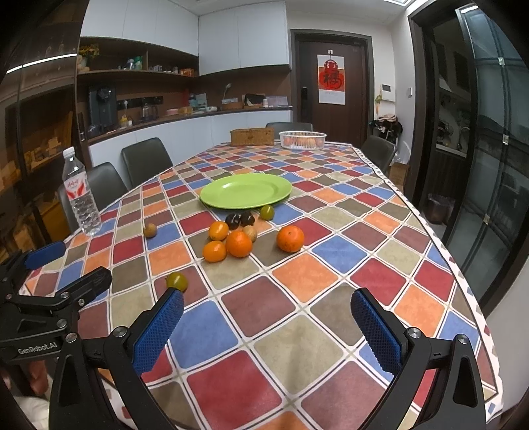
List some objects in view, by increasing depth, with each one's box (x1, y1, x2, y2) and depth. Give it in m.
- orange fruit: [203, 240, 227, 262]; 0.278 m
- orange fruit: [226, 230, 253, 258]; 0.280 m
- orange fruit: [276, 226, 305, 253]; 0.288 m
- orange fruit: [209, 221, 229, 241]; 0.321 m
- black plum: [225, 213, 240, 230]; 0.354 m
- black plum: [240, 211, 255, 227]; 0.361 m
- green oval plate: [200, 173, 292, 209]; 0.503 m
- dark gray chair: [361, 136, 396, 173]; 0.732 m
- dark gray chair: [58, 162, 128, 233]; 0.773 m
- white plastic basket: [279, 131, 327, 150]; 0.941 m
- dark gray chair: [121, 138, 173, 188]; 1.076 m
- brown woven basket: [230, 128, 274, 146]; 1.091 m
- dark gray chair: [266, 122, 313, 140]; 1.398 m
- red wall calendar: [317, 55, 345, 105]; 1.890 m
- brown woven basket: [221, 102, 244, 111]; 2.030 m

